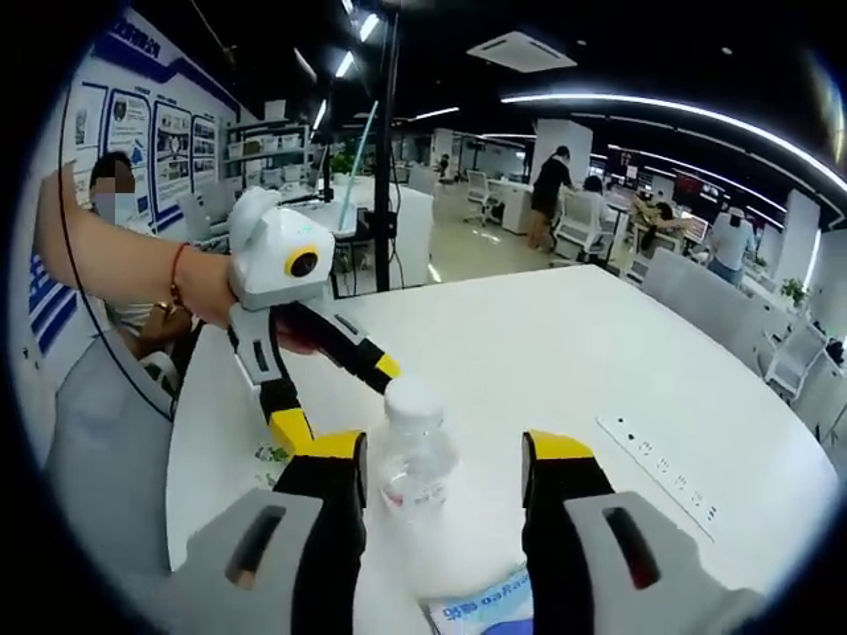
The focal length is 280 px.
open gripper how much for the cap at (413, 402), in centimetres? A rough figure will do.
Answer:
Around 3 cm, I'd say.
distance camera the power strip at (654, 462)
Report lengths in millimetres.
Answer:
Maybe 249 mm.
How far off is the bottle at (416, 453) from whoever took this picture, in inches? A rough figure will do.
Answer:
About 6 in from the camera.
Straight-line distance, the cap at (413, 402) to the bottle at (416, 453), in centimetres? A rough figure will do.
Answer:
Looks like 4 cm.
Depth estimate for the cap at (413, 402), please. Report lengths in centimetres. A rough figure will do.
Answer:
I'd estimate 13 cm.
